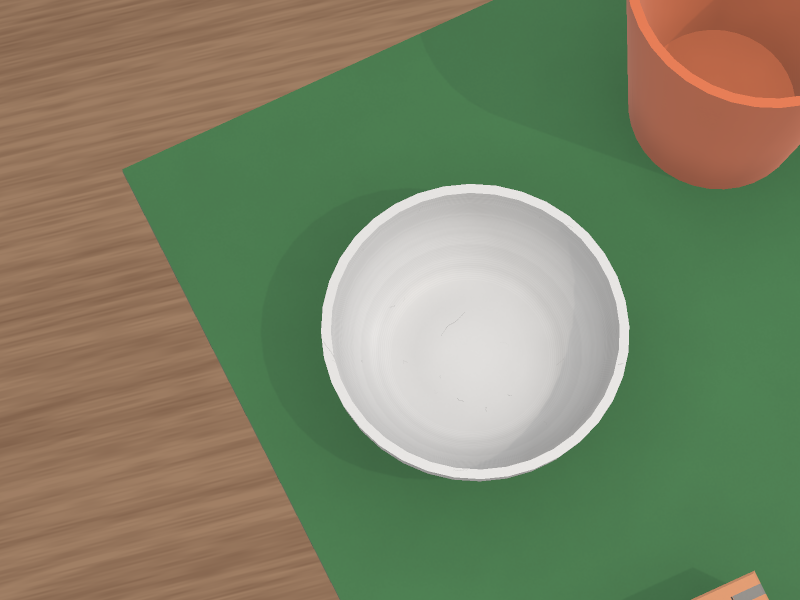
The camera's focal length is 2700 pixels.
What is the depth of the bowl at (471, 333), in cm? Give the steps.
True span ≈ 9.4 cm
Endpoints: (340, 399), (610, 264)
Apparent span = √((610 - 340)² + (399 - 264)²) = 302 px
Distance = focal length · true span / apparent span = 2700 · 9.4 / 302 = 84.0 cm
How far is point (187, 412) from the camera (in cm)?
164.6
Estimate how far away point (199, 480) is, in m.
1.63
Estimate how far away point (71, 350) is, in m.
1.66
